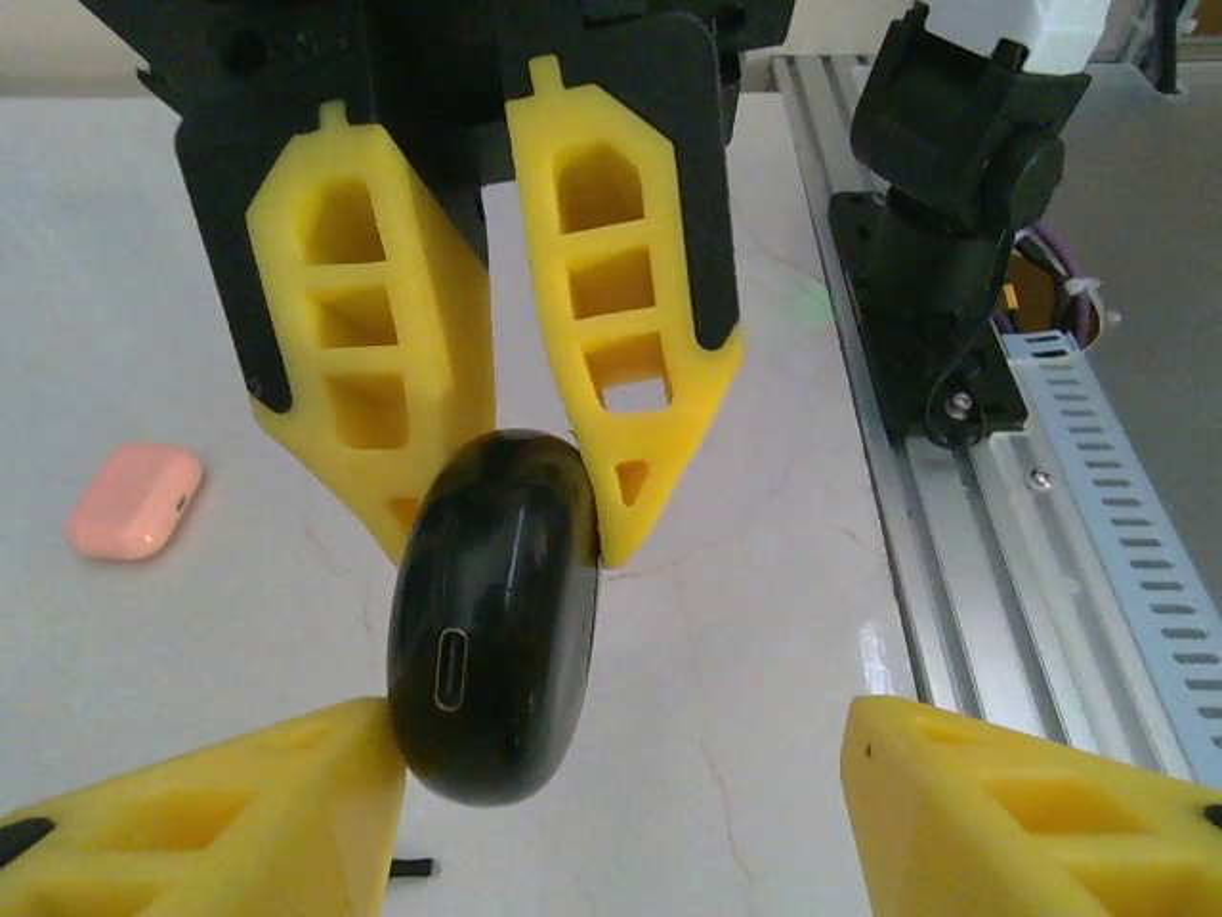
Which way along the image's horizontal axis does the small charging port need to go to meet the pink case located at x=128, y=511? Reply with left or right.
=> Left.
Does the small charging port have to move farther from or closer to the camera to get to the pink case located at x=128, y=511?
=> Farther.
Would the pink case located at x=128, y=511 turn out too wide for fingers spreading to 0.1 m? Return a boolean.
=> False
